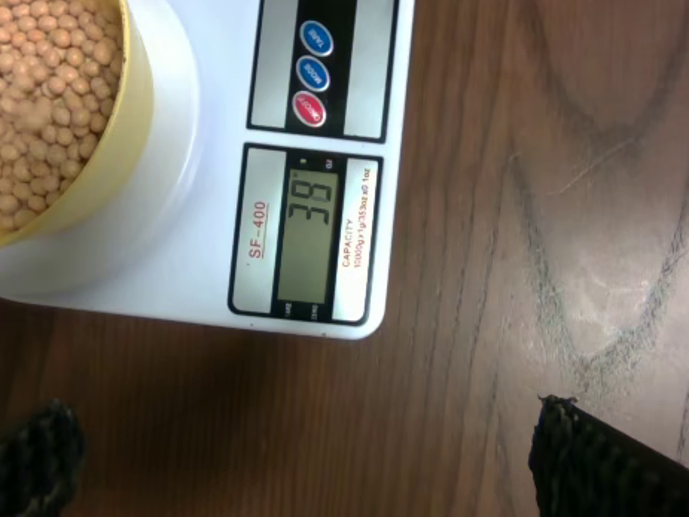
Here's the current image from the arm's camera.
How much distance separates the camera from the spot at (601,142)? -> 210 mm.
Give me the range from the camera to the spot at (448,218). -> 210 mm.
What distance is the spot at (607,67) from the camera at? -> 211 mm.
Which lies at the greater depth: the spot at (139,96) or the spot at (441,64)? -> The spot at (441,64).
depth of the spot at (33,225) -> 134 mm.
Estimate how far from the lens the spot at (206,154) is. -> 192 mm.
